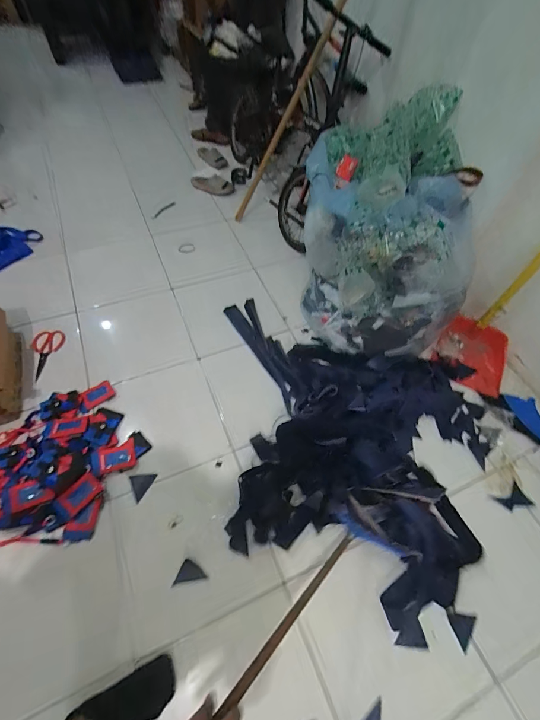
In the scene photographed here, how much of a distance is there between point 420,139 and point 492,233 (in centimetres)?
41.1

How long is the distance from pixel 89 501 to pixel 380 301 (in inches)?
43.38

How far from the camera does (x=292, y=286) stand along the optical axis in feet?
5.048

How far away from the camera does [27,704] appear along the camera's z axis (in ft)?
2.482

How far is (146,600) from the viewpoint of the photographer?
2.900 ft

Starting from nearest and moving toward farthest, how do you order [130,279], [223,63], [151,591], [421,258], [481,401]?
[151,591]
[421,258]
[481,401]
[130,279]
[223,63]

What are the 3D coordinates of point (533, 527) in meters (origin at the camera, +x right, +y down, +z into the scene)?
(0.805, 0.511, 1.019)

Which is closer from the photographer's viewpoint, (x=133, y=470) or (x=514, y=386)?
(x=133, y=470)

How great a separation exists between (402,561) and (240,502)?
1.605 ft

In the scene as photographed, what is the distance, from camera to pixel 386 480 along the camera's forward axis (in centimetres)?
99.3

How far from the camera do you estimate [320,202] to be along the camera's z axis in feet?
3.767

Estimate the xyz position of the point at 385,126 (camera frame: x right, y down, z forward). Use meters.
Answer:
(0.388, -0.785, 1.123)

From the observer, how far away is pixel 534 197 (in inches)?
41.71

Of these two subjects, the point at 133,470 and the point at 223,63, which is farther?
the point at 223,63

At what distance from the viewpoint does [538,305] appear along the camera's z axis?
47.97 inches

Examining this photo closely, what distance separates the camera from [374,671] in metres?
0.827

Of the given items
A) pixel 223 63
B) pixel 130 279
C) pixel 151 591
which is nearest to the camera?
pixel 151 591

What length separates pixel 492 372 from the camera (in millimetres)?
1339

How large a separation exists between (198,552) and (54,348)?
2.929ft

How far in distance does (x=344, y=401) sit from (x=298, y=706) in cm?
78.0

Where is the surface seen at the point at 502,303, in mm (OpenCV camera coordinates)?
(872, -213, 1253)

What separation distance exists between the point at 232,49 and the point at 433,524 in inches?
92.38

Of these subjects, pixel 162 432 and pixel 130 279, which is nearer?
pixel 162 432
